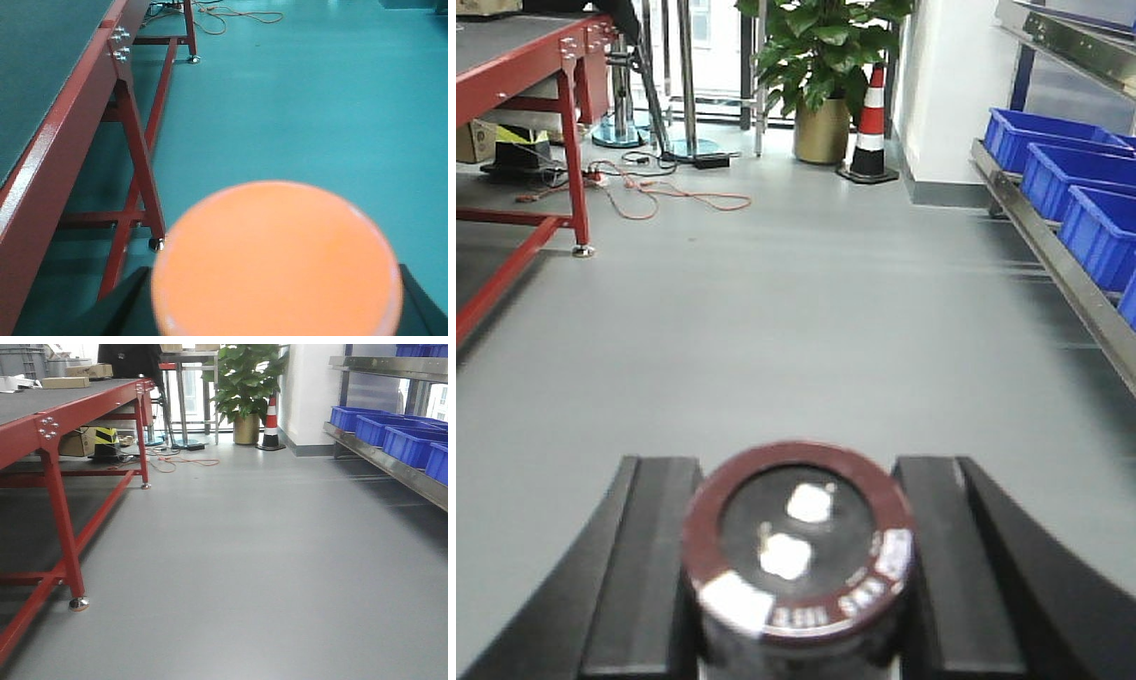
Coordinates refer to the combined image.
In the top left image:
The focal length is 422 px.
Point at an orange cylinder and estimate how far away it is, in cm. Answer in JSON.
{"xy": [276, 271], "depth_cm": 8.8}
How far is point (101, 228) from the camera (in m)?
1.49
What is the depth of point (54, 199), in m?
0.57
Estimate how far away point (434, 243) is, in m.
1.45
